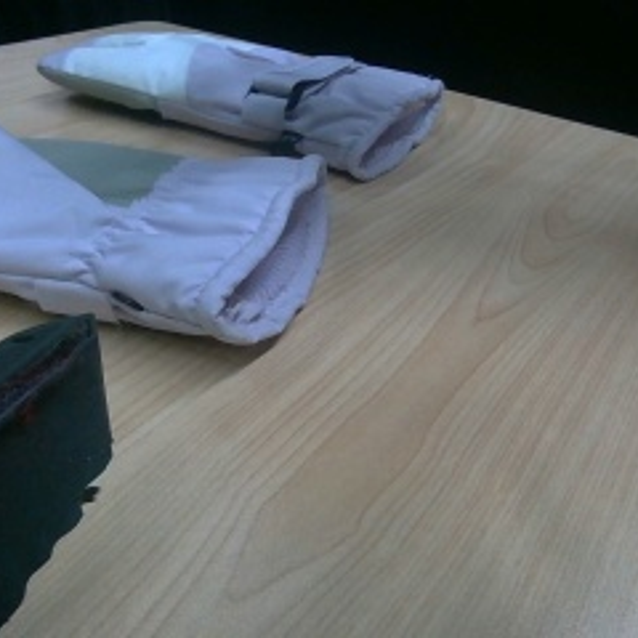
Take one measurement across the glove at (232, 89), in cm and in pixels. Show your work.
Real span ≈ 22.6 cm
Opposite edges: (66, 49), (423, 135)
Span in pixels = sqrt((423 - 66)^2 + (135 - 49)^2) = 367 px
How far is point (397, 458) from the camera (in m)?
0.159
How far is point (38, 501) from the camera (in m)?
0.071
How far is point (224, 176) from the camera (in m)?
0.222
